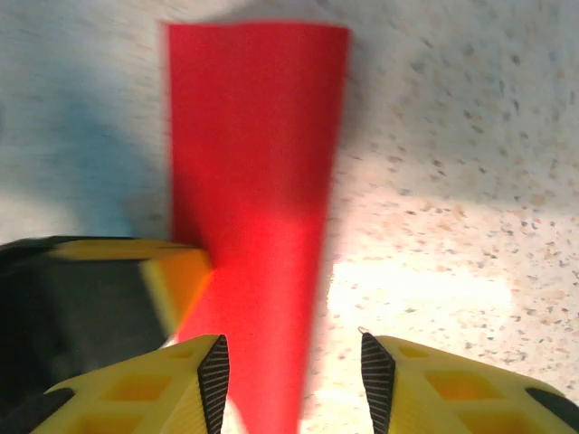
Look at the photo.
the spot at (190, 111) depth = 15 cm
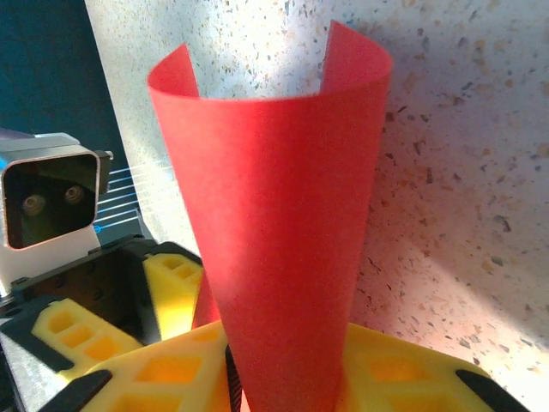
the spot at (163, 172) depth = 39 cm
